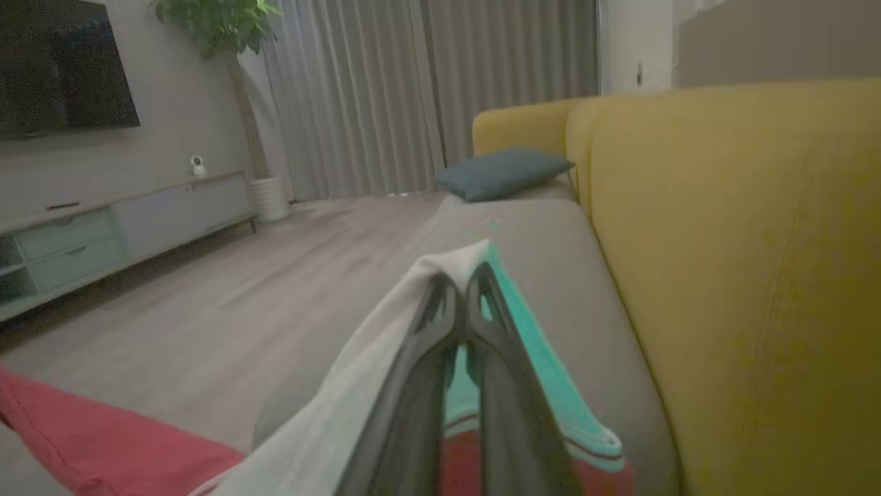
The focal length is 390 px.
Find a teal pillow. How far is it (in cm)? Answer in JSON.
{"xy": [491, 176], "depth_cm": 155.6}
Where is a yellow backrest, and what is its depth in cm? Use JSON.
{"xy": [781, 188], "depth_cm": 30.7}
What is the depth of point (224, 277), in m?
2.138
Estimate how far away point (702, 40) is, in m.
1.157
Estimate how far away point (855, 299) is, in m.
0.272
